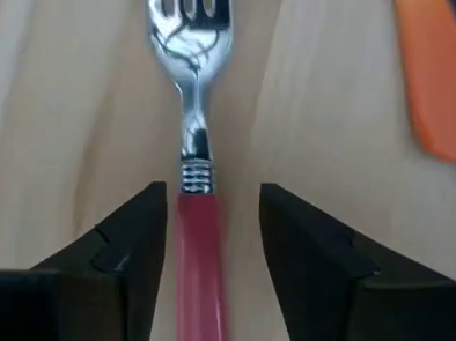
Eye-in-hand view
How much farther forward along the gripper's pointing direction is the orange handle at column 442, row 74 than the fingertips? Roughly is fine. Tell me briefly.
About 18 mm along the axis.
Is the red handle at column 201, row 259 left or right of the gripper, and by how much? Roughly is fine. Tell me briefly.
Should be 3 mm left.
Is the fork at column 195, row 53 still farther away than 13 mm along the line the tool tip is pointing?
Yep
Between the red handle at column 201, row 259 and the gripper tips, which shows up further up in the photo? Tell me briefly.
In the photo, the gripper tips appear further up.
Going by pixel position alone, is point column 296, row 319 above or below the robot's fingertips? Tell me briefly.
Point column 296, row 319 appears below the robot's fingertips in the photo.
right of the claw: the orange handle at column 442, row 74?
Yep
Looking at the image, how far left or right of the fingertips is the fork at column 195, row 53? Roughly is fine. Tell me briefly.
Looks like 5 mm left.
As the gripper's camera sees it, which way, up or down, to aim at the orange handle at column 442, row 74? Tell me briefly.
Looks like up.
